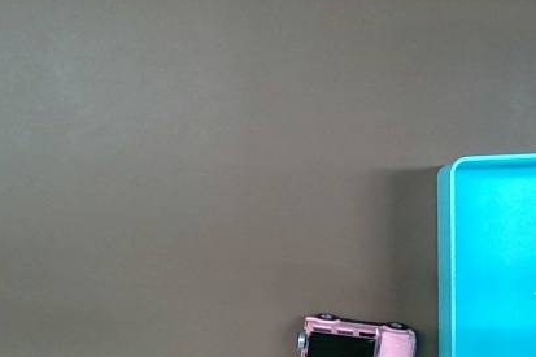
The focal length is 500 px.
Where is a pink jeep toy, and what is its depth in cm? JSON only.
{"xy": [332, 344], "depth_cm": 52.8}
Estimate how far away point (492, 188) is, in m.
0.549
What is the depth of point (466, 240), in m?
0.558
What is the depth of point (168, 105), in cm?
53.4
